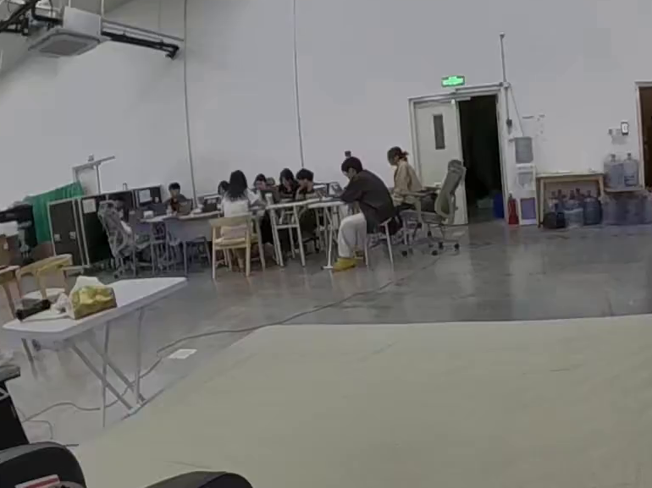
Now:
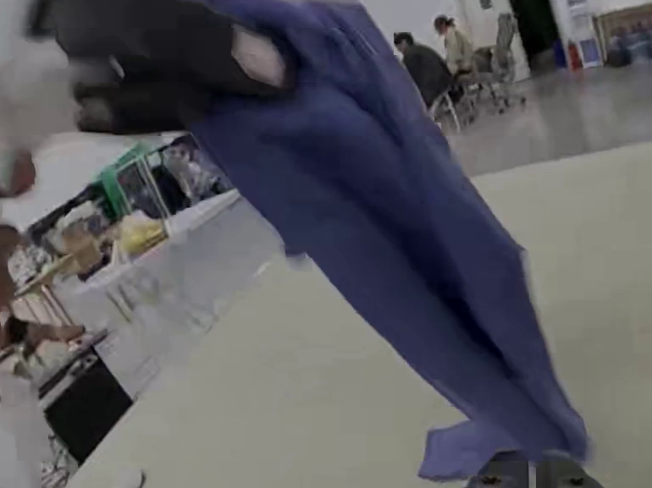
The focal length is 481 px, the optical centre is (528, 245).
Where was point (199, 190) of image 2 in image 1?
[124, 252]
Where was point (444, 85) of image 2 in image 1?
[385, 216]
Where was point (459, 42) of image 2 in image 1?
[407, 177]
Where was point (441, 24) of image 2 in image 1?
[394, 156]
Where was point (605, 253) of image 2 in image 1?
[537, 420]
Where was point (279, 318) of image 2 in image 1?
[215, 421]
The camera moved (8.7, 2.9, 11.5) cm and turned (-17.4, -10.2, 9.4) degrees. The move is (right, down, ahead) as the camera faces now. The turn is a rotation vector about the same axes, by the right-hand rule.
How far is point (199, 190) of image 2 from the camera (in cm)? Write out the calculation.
Same point in image 1: (124, 252)
Lens distortion: too large to triangulate
Depth by eye: about 593.3 cm
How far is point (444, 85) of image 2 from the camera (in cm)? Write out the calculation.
Same point in image 1: (385, 216)
Lens distortion: too large to triangulate
Depth by eye: about 479.4 cm
